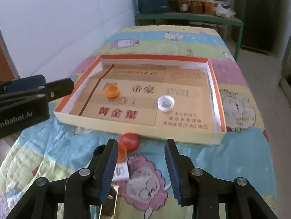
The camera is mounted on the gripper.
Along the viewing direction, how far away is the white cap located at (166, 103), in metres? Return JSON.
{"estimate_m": 0.276}

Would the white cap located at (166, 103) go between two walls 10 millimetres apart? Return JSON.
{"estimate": false}

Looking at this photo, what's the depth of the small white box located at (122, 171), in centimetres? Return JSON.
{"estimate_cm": 18.9}

